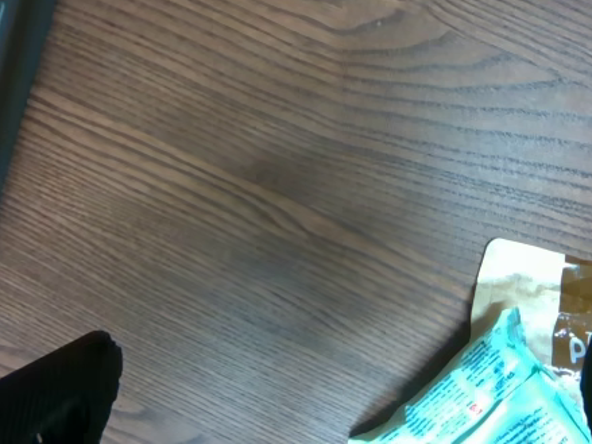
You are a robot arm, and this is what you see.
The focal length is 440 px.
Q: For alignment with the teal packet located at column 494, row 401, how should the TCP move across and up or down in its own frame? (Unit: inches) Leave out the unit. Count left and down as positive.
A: [-3.1, 4.6]
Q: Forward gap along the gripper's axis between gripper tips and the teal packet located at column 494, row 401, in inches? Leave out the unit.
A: 3.3
